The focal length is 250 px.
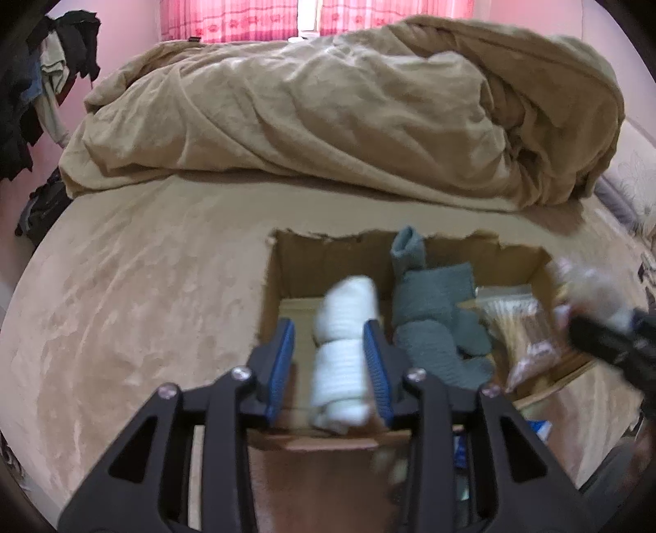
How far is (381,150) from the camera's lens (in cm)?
28.4

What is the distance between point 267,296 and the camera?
0.142 m

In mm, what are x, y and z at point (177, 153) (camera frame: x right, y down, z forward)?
(-223, -168, 304)

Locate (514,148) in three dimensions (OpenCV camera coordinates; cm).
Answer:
(33.8, -20.9, 32.1)

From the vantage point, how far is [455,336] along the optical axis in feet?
0.498

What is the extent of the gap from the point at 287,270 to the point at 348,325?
0.222 feet

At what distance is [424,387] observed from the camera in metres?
0.070

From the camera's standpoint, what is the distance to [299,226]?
27.2 centimetres

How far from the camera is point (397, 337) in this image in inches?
5.80

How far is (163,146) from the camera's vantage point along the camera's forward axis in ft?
0.960

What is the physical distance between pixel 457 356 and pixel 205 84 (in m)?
0.424

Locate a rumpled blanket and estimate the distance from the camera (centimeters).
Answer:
(328, 115), 26.7 centimeters

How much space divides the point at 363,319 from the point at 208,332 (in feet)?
0.415

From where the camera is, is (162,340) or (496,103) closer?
(162,340)

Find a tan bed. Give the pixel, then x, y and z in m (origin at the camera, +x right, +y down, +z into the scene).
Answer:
(144, 287), at (-0.181, 0.022, 0.202)

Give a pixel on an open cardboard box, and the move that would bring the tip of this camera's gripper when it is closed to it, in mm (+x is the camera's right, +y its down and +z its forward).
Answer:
[324,258], offset (-1, -39, 43)

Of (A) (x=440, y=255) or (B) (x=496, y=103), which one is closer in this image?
(A) (x=440, y=255)

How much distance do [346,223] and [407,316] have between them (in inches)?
6.05

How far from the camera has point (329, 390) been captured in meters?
0.109

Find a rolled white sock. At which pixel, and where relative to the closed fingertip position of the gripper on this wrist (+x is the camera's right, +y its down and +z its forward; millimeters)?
(345,353), offset (10, 9, -10)
